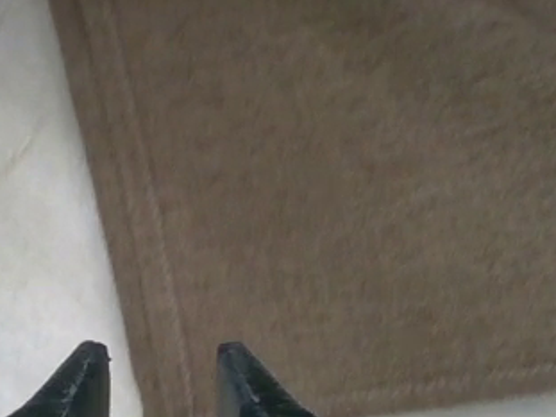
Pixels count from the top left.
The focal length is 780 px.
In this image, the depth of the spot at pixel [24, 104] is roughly twenty-six centimetres.
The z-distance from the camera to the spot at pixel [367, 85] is twenty-five centimetres.
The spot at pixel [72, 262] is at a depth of twenty-five centimetres.
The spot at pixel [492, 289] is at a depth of twenty-four centimetres.
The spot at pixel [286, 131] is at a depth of twenty-five centimetres.
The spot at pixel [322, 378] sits twenty-four centimetres from the camera.
